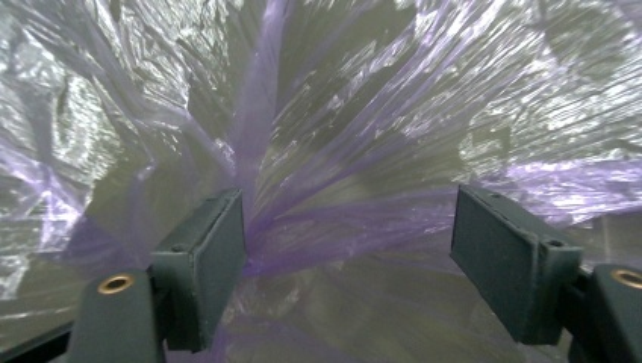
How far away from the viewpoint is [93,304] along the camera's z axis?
57mm

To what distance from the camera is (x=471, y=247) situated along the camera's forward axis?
0.095 m

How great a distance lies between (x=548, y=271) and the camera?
0.218 ft

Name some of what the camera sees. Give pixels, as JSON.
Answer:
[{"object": "bag", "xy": [341, 114]}]

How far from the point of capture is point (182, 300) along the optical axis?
0.068 metres

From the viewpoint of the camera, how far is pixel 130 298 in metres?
0.059

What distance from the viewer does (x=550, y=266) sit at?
66 mm

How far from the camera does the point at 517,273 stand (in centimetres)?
7.4

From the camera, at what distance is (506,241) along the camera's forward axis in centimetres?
7.8
